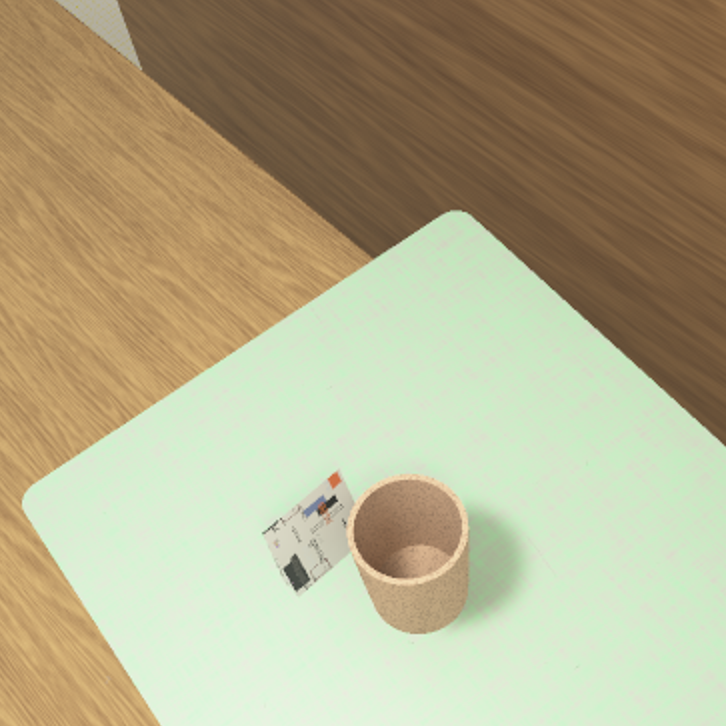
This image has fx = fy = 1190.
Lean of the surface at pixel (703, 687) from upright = 90 degrees
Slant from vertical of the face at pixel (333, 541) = 13 degrees
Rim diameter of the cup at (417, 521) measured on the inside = 57 mm
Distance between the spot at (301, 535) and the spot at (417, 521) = 66 mm
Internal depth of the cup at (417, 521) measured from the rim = 76 mm
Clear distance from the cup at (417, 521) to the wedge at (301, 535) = 16 mm
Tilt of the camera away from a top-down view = 34 degrees
